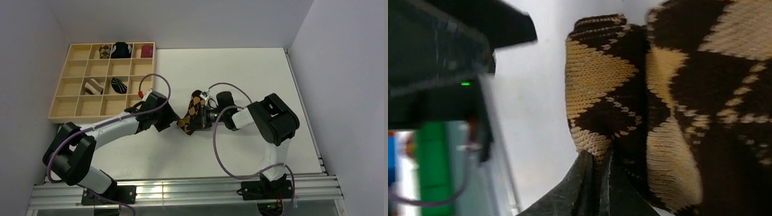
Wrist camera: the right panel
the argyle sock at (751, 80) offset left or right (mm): right by 42
